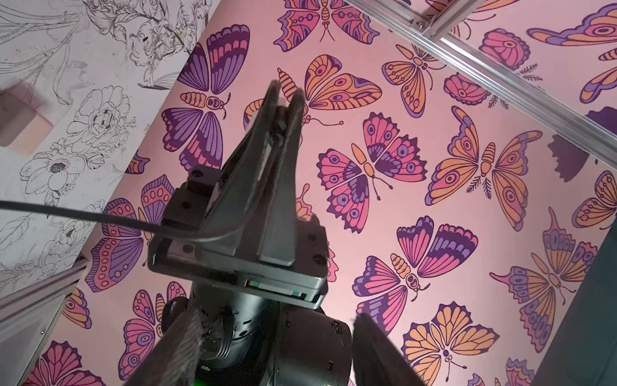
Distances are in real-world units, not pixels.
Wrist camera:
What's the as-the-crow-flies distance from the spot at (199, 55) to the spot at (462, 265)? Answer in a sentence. As the crow flies, the spot at (199, 55) to the spot at (462, 265) is 69.8 centimeters.
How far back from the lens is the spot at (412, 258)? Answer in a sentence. The distance from the camera to the spot at (412, 258) is 62.6 centimeters.
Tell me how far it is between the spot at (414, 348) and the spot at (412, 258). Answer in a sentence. The straight-line distance between the spot at (414, 348) and the spot at (412, 258) is 17.5 centimeters.
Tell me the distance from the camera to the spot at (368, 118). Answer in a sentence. Measured from the camera, the spot at (368, 118) is 59.9 centimeters away.
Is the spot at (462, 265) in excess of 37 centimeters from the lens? yep
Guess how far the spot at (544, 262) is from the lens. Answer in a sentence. The z-distance from the camera to the spot at (544, 262) is 66.7 centimeters.
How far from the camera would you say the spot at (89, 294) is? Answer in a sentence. The spot at (89, 294) has a depth from the camera of 53.8 centimeters.
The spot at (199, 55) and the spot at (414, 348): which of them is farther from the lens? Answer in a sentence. For the spot at (199, 55) versus the spot at (414, 348), the deeper object is the spot at (414, 348).
